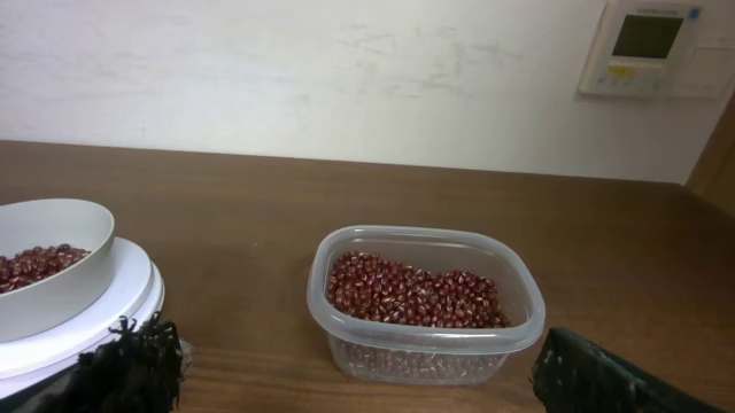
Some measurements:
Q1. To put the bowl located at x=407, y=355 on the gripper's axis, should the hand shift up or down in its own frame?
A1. Down

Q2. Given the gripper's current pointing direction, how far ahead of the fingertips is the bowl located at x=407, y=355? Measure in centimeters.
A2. 11.0 cm

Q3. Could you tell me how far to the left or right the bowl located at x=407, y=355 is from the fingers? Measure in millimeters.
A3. Right 27 mm

